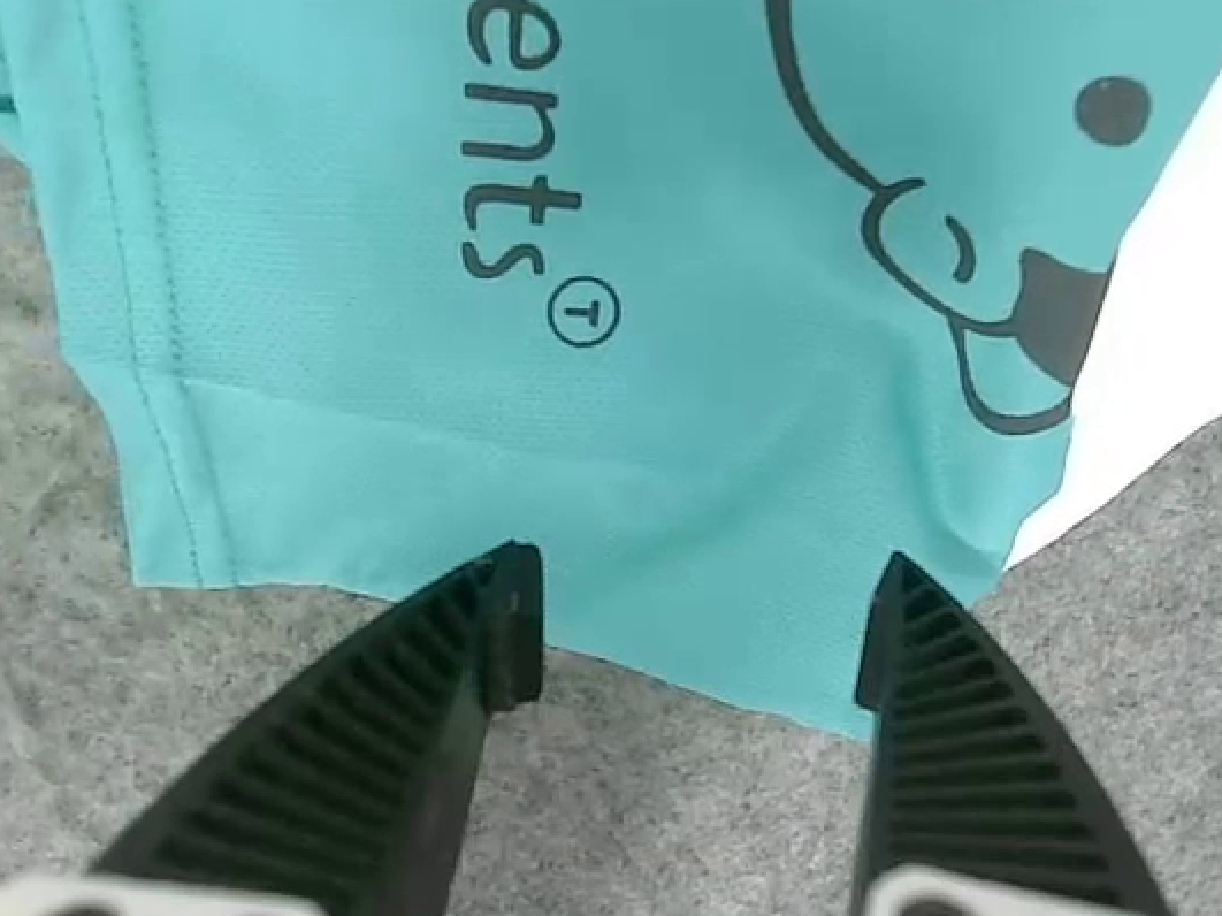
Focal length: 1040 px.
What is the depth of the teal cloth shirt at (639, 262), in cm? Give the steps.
Real span ≈ 16.0 cm
Opposite edges: (5, 146), (1087, 344)
Apparent span = √((1087 − 5)² + (344 − 146)²) = 1100 px
Depth = focal length × real span ÷ apparent span = 1040 × 16.0 ÷ 1100 = 15.1 cm
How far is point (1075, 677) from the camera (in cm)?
24.0
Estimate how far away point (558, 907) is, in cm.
26.6
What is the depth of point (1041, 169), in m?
0.14
